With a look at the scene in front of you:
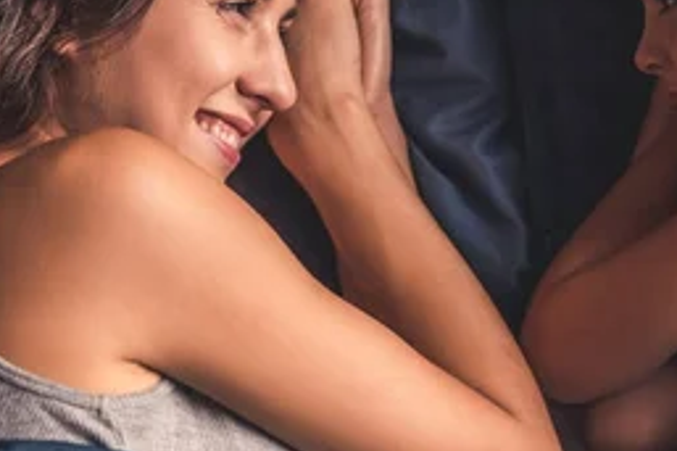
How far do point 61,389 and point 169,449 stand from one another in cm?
9

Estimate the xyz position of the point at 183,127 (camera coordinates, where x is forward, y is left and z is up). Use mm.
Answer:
(1346, 111, 70)

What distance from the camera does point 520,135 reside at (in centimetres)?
155

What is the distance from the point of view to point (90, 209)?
1156 mm

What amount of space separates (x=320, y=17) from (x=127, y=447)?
439mm

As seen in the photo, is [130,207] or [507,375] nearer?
[130,207]

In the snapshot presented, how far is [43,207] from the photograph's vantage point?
116cm

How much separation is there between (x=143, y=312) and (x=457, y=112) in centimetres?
44

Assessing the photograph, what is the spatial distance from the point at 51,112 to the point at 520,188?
0.41 m

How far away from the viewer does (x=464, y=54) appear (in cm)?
153

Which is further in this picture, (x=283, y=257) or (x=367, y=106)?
(x=367, y=106)

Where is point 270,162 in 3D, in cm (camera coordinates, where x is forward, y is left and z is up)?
(153, 6, 5)

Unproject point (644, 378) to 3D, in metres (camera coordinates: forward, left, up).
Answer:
(1.44, -0.24, -0.12)

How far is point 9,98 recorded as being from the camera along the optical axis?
1.34 meters

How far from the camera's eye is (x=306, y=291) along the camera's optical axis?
4.08 feet

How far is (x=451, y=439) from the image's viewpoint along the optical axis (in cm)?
129

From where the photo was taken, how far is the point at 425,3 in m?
1.53

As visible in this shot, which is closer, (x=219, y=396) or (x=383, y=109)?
(x=219, y=396)

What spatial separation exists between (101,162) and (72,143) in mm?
24

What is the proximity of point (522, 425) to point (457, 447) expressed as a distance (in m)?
0.07

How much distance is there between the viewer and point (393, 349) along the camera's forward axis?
4.20 ft
